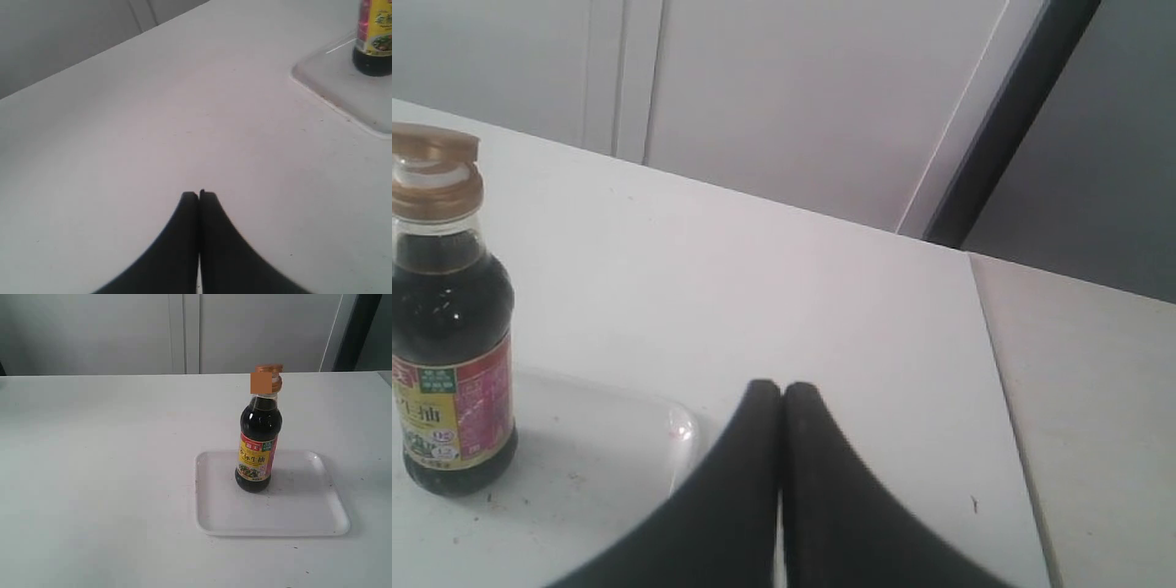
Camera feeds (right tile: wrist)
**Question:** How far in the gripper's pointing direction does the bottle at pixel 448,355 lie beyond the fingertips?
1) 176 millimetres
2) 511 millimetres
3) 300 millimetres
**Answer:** 1

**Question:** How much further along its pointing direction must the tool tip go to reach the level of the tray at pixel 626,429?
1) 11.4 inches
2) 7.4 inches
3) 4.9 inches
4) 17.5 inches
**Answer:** 1

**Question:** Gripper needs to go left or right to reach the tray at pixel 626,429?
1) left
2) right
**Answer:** 1

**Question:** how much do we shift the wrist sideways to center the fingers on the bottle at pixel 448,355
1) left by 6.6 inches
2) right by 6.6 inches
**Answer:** 1

